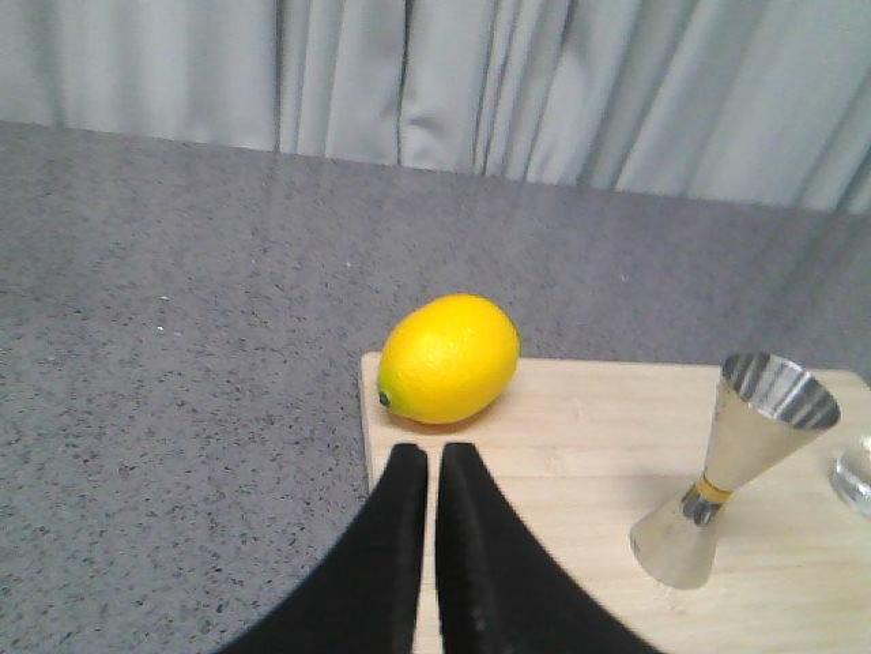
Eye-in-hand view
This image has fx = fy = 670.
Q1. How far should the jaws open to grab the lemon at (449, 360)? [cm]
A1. Approx. 7.5 cm.

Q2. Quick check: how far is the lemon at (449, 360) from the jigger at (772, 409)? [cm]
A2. Approx. 14.8 cm.

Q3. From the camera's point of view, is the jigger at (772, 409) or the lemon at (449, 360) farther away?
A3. The lemon.

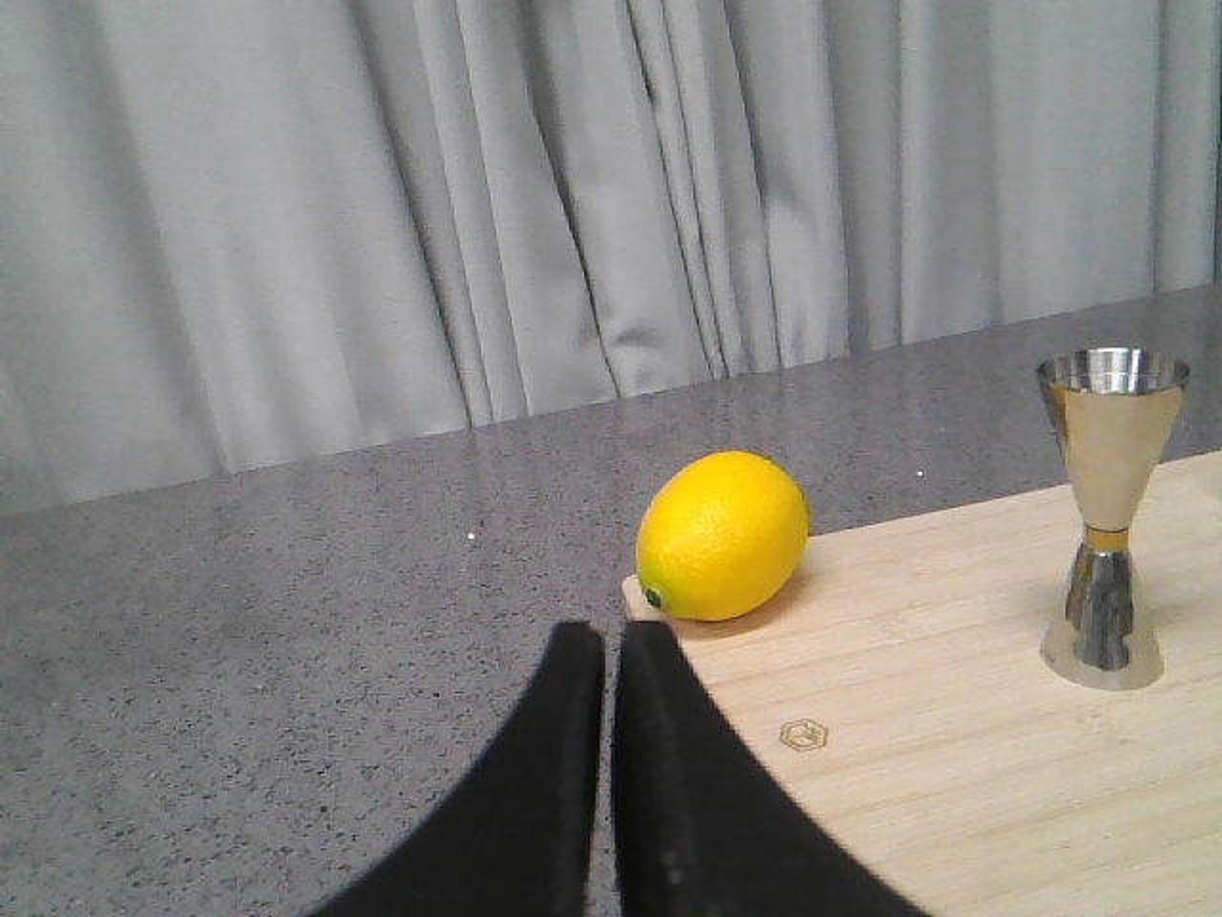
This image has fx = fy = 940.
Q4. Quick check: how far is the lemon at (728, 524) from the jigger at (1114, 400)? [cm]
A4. Approx. 14.8 cm.

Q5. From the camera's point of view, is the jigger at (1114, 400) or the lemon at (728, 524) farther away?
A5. The lemon.

